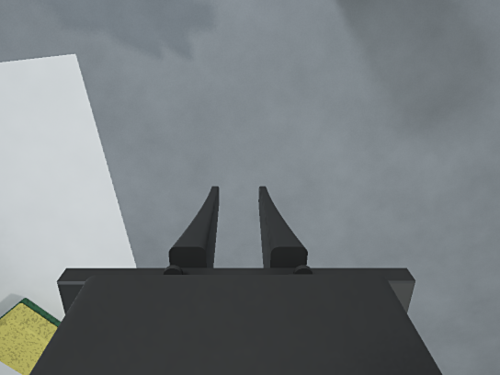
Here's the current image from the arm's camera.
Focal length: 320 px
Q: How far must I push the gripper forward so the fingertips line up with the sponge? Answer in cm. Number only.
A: 10.0
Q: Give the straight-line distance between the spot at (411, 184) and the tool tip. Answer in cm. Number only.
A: 21.2
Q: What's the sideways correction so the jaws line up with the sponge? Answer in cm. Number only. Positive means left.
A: 21.3
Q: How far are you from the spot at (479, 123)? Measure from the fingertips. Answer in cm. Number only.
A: 24.2
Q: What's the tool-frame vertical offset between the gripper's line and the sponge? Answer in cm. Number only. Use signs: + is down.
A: 20.6
